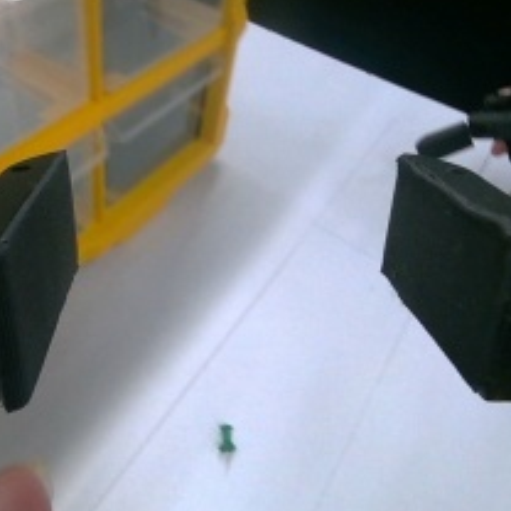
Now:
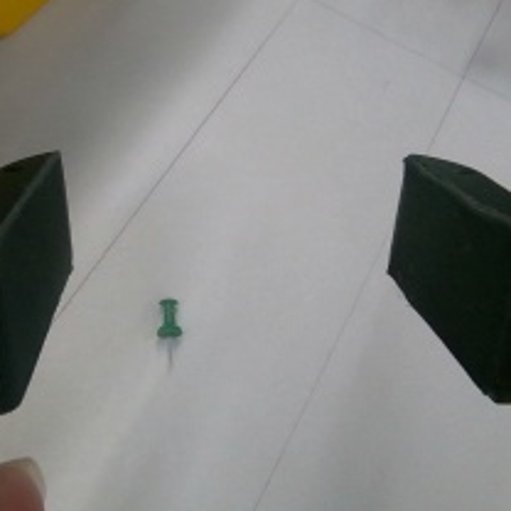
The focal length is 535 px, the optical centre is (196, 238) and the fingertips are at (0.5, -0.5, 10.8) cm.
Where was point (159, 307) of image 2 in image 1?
[220, 430]
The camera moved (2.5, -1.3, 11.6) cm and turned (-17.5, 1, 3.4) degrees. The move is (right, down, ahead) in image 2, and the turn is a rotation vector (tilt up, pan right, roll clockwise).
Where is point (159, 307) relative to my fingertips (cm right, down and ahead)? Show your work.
In image 1: (220, 430)
Lens distortion: small
Corrected for the turn = (220, 430) rotated by (17.5, -1, -3.4) degrees = (215, 258)
Parallax in x = 215 - 159 = 56 px
Pixels from centre = 215 - 196 = 19 px
Depth = (focal length · move right - pixels from centre · move ahead) / parallax = (535 · 2.5 - 19 · 11.6) / 56 = (1337.5 - 220.4) / 56 = 1117.1 / 56 = 19.9 cm
Right of the camera = (x - centre x) · depth / focal length = (159 - 196) · 19.9 / 535 = -1.4 cm
Down from the camera = (y - centre y) · depth / focal length = (307 - 238) · 19.9 / 535 = 2.6 cm
Offset = (right, down, depth) - fingertips = (-1.4, 2.6, 19.9) - (0.5, -0.5, 10.8) = (-1.9, 3.1, 9.1) cm
Between the fingers? no
